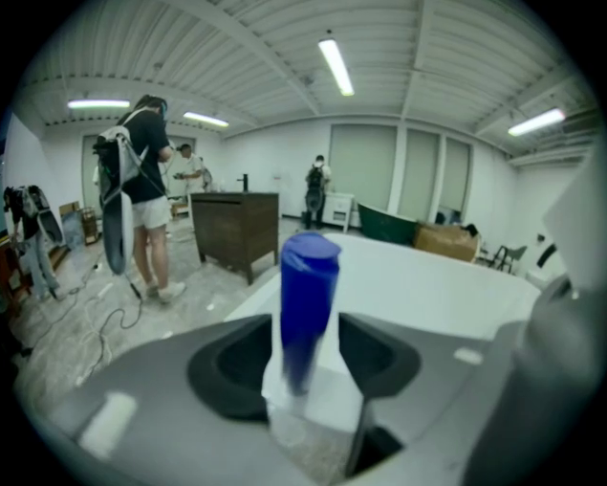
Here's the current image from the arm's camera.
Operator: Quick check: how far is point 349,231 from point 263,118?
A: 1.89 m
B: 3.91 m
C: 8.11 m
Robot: B
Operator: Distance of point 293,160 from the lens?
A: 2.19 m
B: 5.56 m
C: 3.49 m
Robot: C
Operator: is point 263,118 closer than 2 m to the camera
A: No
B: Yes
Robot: A
